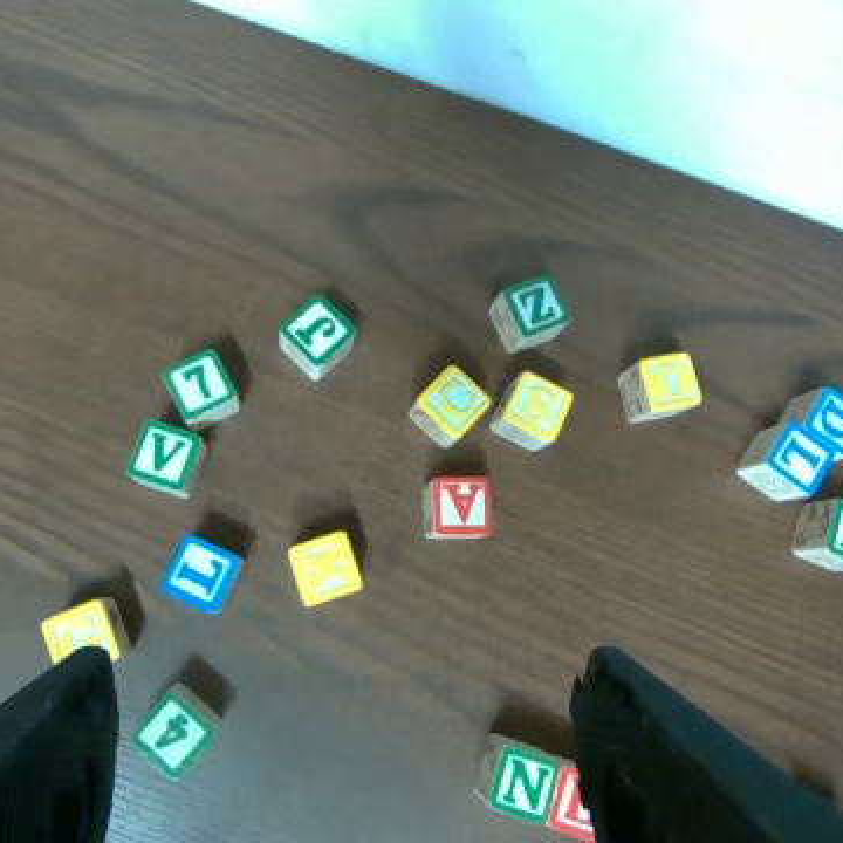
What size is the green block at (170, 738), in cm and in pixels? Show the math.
Actual span ≈ 3.3 cm
Edge pixels: (152, 760), (201, 703)
Apparent span = √((201 − 152)² + (760 − 703)²) = 75 px
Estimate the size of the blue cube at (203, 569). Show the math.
Actual span ≈ 3.1 cm
Edge pixels: (188, 605), (214, 545)
Apparent span = √((214 − 188)² + (605 − 545)²) = 65 px
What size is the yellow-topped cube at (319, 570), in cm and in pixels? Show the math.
Actual span ≈ 3.1 cm
Edge pixels: (295, 579), (355, 559)
Apparent span = √((355 − 295)² + (579 − 559)²) = 63 px
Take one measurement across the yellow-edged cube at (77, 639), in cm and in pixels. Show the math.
Actual span ≈ 3.5 cm
Edge pixels: (49, 651), (121, 623)
Apparent span = √((121 − 49)² + (651 − 623)²) = 77 px
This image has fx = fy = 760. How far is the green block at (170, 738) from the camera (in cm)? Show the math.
Depth = focal length × actual span / apparent span = 760 × 3.3 / 75 = 33.4 cm
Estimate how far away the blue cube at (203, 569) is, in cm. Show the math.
Depth = focal length × actual span / apparent span = 760 × 3.1 / 65 = 36.2 cm
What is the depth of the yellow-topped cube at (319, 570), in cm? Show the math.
Depth = focal length × actual span / apparent span = 760 × 3.1 / 63 = 37.4 cm
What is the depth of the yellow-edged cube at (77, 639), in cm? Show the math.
Depth = focal length × actual span / apparent span = 760 × 3.5 / 77 = 34.5 cm
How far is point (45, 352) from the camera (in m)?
0.421
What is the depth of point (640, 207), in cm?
46.4
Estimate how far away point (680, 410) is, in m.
0.426
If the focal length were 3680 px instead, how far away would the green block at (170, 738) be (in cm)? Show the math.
Depth = focal length × actual span / apparent span = 3680 × 3.3 / 75 = 161.9 cm
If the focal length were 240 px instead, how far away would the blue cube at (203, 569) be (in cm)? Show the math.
Depth = focal length × actual span / apparent span = 240 × 3.1 / 65 = 11.4 cm
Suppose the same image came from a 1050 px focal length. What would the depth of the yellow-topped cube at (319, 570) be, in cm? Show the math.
Depth = focal length × actual span / apparent span = 1050 × 3.1 / 63 = 51.7 cm
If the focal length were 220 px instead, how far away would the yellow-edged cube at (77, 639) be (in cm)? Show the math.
Depth = focal length × actual span / apparent span = 220 × 3.5 / 77 = 10.0 cm
